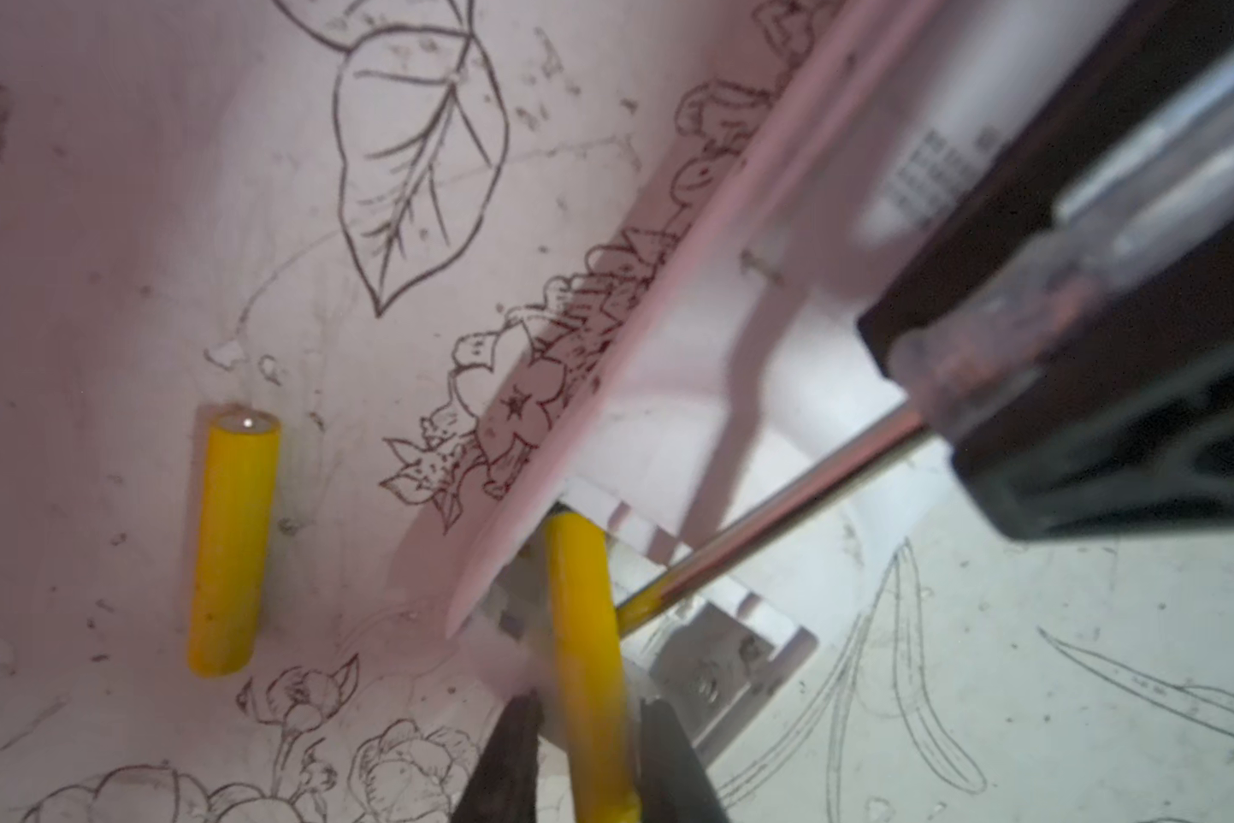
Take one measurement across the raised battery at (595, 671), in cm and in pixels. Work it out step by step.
Physical size ~ 1.0 cm
Endpoints: (555, 676), (624, 668)
Apparent size = sqrt((624 - 555)**2 + (676 - 668)**2) = 69 px
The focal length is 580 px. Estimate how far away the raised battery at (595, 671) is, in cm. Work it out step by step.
Depth = focal length * physical size / apparent size = 580 * 1.0 / 69 = 8.4 cm
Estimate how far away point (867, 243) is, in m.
0.079
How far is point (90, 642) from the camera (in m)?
0.107
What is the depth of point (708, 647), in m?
0.113
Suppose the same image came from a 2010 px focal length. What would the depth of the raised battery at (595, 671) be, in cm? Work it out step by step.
Depth = focal length * physical size / apparent size = 2010 * 1.0 / 69 = 29.1 cm
